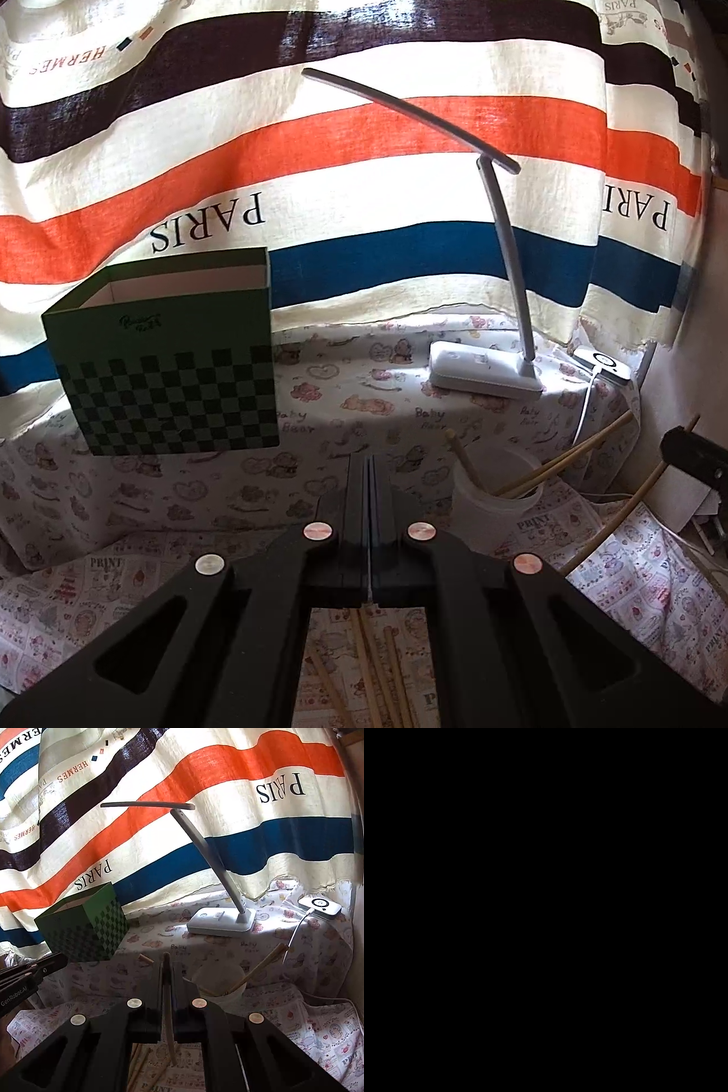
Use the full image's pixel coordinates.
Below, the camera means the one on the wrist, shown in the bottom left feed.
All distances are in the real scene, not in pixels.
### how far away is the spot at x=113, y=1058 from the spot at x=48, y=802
Around 0.441 meters.

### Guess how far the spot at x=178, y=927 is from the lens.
Around 0.406 meters.

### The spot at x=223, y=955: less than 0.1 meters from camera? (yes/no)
No.

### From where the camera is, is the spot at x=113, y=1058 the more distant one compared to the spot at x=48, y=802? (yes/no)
No.

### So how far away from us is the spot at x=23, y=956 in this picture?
Around 0.411 meters.

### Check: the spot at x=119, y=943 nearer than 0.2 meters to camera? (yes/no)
No.

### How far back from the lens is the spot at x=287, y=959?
Around 0.326 meters.

